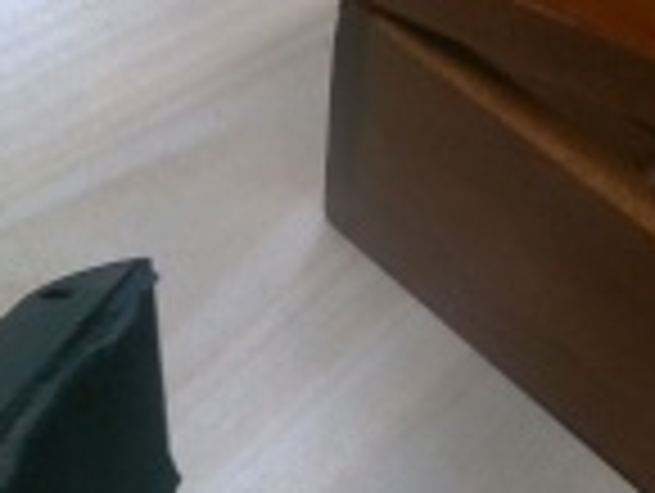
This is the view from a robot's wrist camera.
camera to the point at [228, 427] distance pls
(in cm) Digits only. 15.8
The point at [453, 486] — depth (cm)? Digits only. 15.3
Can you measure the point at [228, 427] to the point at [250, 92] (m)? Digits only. 0.073
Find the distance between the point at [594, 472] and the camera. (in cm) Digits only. 15.5
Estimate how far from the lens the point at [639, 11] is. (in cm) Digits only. 11.1
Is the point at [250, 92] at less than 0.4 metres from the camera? Yes
